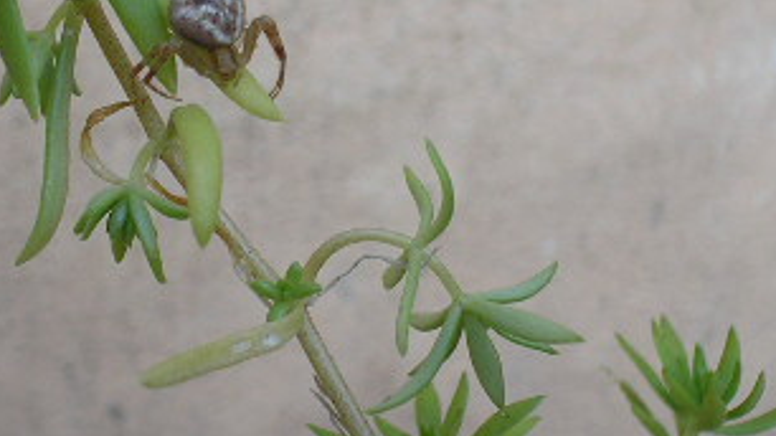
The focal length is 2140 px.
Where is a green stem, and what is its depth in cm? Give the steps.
Location: (384, 239)
Edges: (320, 244), (460, 282)
Size in the image = sqrt((460 - 320)**2 + (282 - 244)**2) = 145 px
True size ~ 1.2 cm
Distance = focal length * true size / size in the image = 2140 * 1.2 / 145 = 17.7 cm
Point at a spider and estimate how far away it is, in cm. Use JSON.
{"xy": [211, 34], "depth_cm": 15.2}
